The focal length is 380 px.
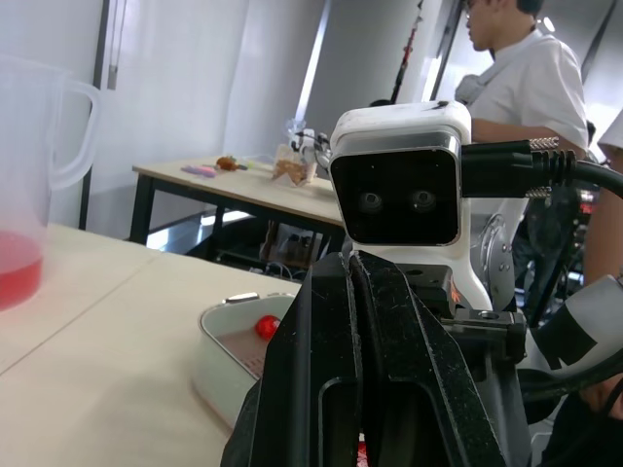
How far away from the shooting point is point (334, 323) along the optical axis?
2.54 inches

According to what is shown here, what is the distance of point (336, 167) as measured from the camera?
0.419ft

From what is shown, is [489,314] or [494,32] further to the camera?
[494,32]

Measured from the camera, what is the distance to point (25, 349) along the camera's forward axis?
0.362 meters

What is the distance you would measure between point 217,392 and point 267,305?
0.128 metres

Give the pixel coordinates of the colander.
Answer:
(219, 341)

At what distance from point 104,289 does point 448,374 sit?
53.5 cm

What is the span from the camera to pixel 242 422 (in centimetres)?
6.0

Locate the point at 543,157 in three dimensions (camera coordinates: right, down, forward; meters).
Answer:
(0.071, -0.023, 0.116)

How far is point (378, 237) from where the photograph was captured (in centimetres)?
14.3

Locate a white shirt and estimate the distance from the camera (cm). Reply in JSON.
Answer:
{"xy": [531, 79], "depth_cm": 92.7}

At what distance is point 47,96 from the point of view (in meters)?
0.392

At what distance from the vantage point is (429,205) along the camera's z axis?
0.129 meters

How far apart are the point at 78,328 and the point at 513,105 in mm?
1017

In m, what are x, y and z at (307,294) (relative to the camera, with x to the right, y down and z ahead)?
(-0.001, 0.011, 0.071)

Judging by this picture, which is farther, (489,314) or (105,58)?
(105,58)

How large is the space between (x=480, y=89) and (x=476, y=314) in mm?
1026

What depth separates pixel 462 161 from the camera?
0.397 feet

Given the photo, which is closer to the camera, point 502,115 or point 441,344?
point 441,344
